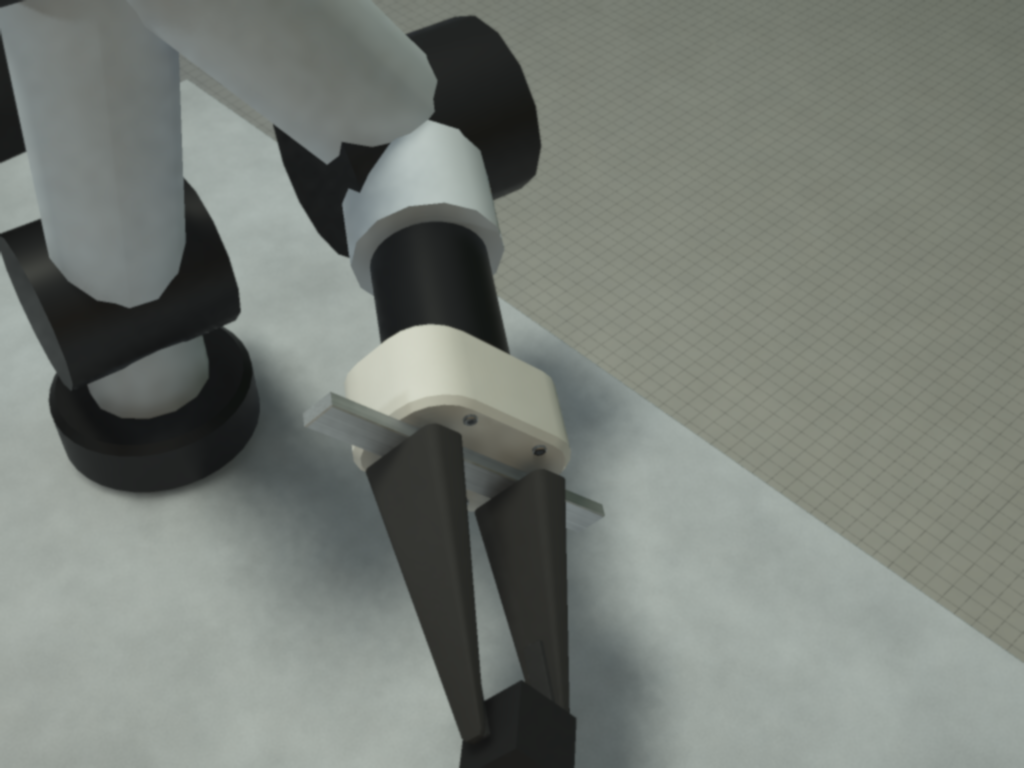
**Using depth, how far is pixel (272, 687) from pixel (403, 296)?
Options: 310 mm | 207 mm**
207 mm

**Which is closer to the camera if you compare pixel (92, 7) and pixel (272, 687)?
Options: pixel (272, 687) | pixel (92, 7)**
pixel (92, 7)

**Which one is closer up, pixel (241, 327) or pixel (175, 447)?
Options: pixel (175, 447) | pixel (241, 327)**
pixel (175, 447)

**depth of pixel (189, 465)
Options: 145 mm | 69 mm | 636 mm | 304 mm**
636 mm

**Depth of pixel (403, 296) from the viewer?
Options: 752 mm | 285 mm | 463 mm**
463 mm

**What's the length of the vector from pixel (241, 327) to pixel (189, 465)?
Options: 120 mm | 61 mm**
120 mm

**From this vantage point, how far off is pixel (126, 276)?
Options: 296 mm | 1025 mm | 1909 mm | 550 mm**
550 mm

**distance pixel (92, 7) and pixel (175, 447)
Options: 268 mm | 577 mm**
268 mm

